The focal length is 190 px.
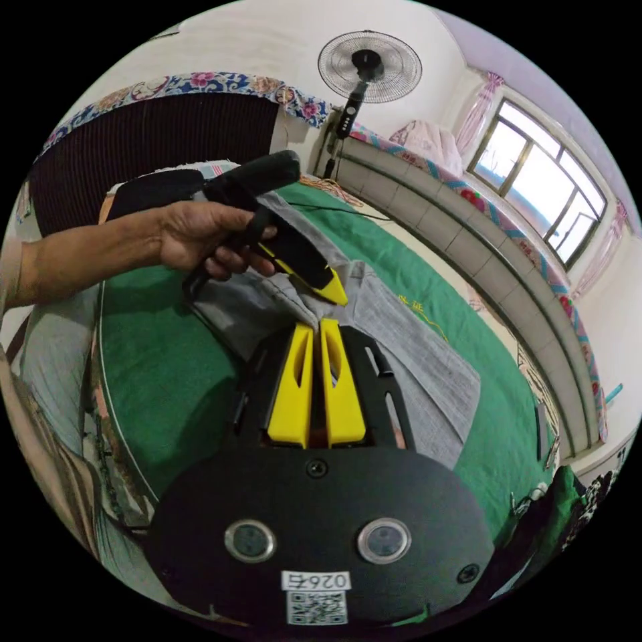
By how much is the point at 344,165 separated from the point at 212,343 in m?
1.54

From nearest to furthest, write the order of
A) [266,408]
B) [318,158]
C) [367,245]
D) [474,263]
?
[266,408] → [367,245] → [474,263] → [318,158]

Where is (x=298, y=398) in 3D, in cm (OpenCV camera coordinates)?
(-1.0, 2.9, 7.2)

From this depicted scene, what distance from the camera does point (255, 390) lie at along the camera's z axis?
0.07 meters

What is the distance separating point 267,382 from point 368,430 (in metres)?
0.05

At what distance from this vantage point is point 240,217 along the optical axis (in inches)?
5.11

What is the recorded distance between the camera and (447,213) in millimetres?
854

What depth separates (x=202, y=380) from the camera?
204mm

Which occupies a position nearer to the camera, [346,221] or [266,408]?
[266,408]

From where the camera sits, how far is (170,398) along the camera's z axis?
0.18 m

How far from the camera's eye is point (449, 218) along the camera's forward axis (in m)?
0.86

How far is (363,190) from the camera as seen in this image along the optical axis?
114.2cm

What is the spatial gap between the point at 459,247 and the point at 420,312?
896mm

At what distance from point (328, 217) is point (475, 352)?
593 millimetres

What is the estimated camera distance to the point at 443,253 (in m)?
0.99

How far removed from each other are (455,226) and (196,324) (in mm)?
1294

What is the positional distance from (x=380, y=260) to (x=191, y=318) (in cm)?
46.8

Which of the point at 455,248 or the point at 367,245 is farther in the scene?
the point at 455,248

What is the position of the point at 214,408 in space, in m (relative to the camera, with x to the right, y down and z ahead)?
(-0.130, 0.100, 0.191)

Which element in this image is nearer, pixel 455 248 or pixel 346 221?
pixel 346 221

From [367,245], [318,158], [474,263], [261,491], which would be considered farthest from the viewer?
[318,158]

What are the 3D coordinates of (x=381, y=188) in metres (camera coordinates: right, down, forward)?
(0.402, -0.931, 1.050)

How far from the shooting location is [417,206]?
3.161 ft
